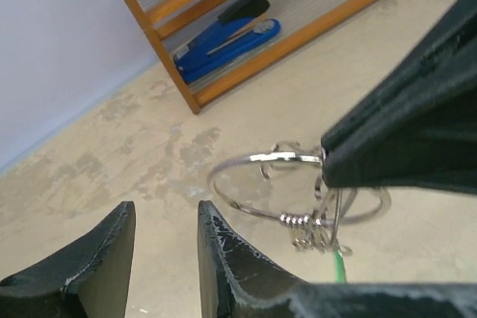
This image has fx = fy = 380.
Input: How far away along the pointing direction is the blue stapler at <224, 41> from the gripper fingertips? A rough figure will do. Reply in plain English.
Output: The forward offset of the blue stapler at <224, 41> from the gripper's fingertips along the gripper's axis is 14 in.
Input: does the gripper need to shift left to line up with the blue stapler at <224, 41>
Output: nope
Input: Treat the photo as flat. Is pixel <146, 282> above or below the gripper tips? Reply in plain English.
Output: In the photo, pixel <146, 282> is below the gripper tips.
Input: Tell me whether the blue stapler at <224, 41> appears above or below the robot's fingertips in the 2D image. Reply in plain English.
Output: In the 2D image, the blue stapler at <224, 41> is above the robot's fingertips.
